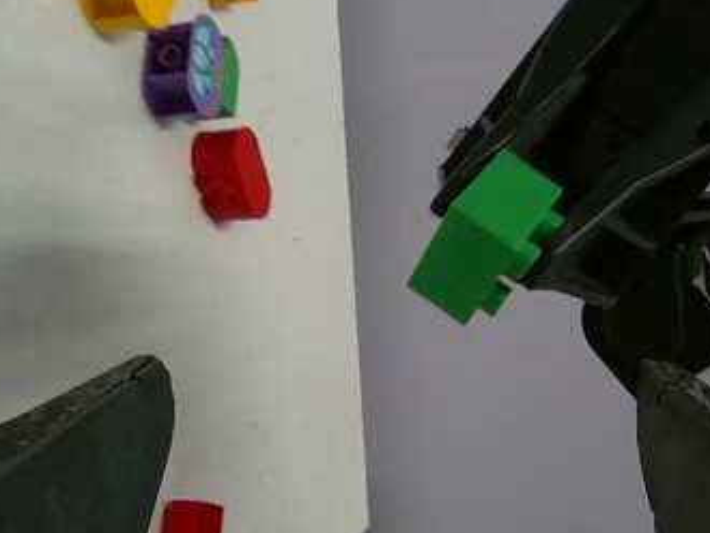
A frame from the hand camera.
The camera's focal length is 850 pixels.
1. From the purple lego located at (186, 54), is the gripper toward the right or left edge of the image?
Right.
2. As seen from the wrist camera, should the red lego located at (192, 523) be pushed left or right so that it lines up with the gripper?
Right.
3. To get to the red lego located at (192, 523), does the purple lego located at (186, 54) need to travel up or down in the frame?
Down.
